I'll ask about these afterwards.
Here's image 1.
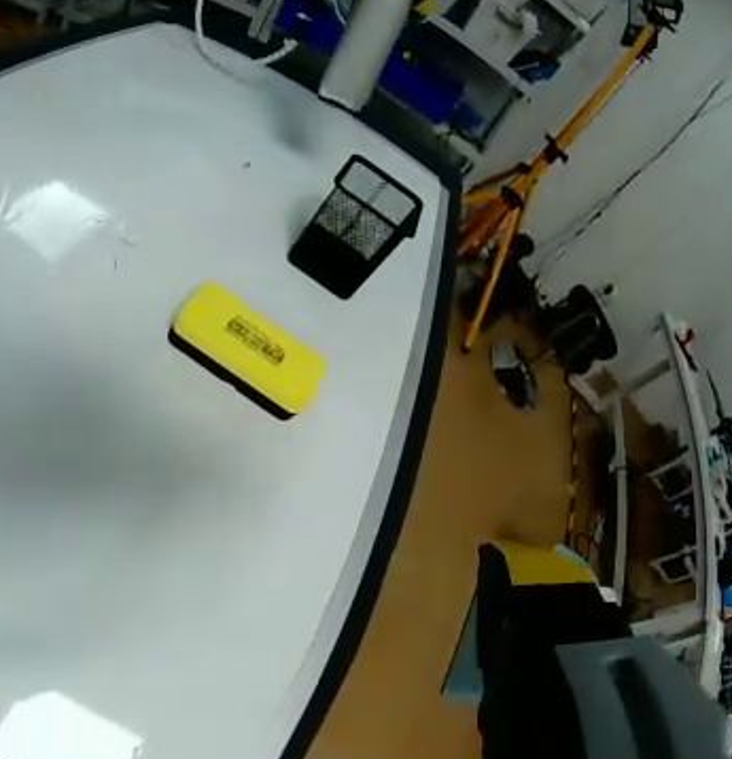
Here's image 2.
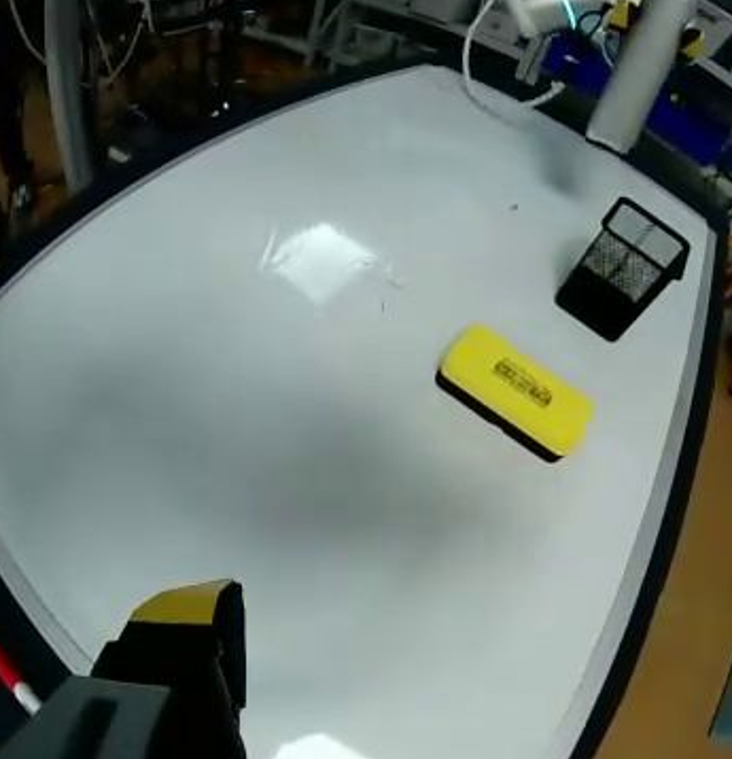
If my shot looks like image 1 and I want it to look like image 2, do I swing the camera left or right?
left
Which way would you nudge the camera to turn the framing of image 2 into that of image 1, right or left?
right
